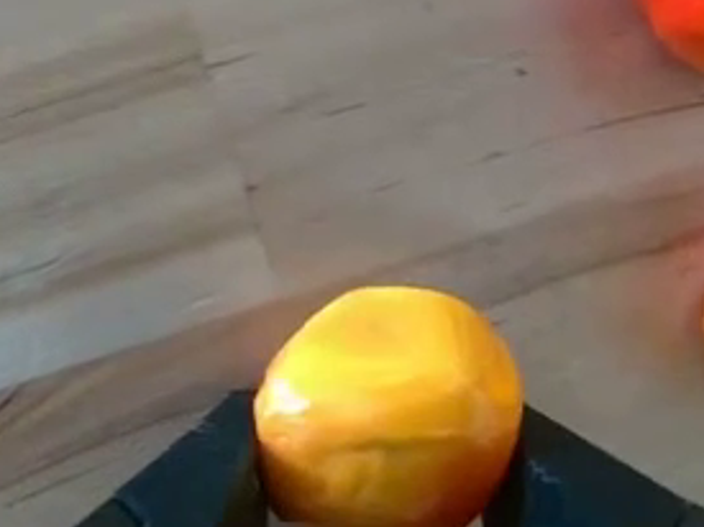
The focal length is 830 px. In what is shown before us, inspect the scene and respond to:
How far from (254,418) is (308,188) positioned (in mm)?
34

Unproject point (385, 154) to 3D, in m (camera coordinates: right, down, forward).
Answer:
(0.004, -0.015, 0.115)

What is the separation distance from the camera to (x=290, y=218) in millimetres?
112

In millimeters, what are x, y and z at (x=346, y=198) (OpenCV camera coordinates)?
(-1, -9, 114)

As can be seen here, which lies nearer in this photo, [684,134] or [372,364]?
[372,364]

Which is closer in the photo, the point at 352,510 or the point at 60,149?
the point at 352,510

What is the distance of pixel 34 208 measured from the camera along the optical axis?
0.341ft

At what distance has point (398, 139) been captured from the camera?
0.116m

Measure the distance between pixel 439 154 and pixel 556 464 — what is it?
49mm

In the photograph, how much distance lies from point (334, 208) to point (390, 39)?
25mm

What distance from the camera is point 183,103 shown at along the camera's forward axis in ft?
0.358

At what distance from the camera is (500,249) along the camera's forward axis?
0.388 ft

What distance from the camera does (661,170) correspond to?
0.125 meters

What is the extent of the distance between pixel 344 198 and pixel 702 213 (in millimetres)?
54

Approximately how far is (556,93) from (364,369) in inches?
2.25

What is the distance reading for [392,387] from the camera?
3.32 inches

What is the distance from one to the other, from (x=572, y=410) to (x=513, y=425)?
0.109ft

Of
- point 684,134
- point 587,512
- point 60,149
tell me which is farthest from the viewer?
point 684,134

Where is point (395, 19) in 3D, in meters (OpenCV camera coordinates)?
(0.006, -0.034, 0.116)

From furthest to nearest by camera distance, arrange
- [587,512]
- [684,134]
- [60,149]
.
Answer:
1. [684,134]
2. [60,149]
3. [587,512]

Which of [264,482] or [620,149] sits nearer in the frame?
[264,482]

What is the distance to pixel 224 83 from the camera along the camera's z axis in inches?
4.35

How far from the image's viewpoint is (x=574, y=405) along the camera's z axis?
120 millimetres
